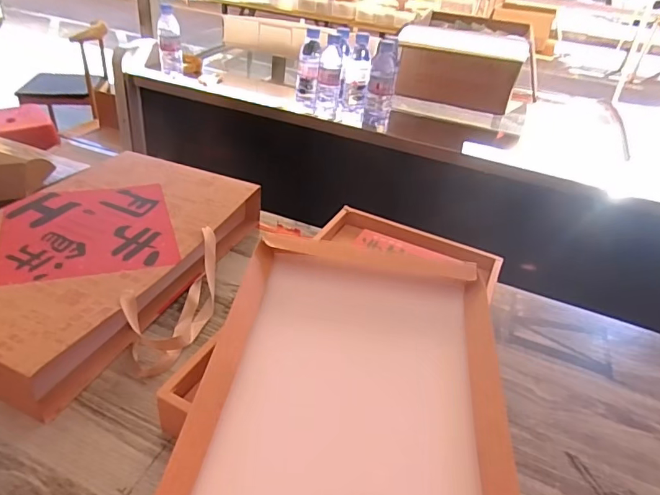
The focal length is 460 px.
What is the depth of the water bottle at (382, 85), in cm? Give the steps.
Opposite edges: (388, 38), (373, 130)
True size ≈ 22.4 cm
Size in the image = √((388 − 373)² + (130 − 38)²) = 93 px
Distance = focal length × true size / size in the image = 460 × 22.4 / 93 = 110.8 cm
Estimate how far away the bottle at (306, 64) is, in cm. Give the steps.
Opposite edges: (314, 28), (303, 107)
True size ≈ 20.0 cm
Size in the image = √((314 − 303)² + (107 − 28)²) = 80 px
Distance = focal length × true size / size in the image = 460 × 20.0 / 80 = 115.0 cm
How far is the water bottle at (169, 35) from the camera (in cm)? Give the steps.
Opposite edges: (166, 3), (172, 74)
True size ≈ 19.5 cm
Size in the image = √((172 − 166)² + (74 − 3)²) = 71 px
Distance = focal length × true size / size in the image = 460 × 19.5 / 71 = 126.3 cm
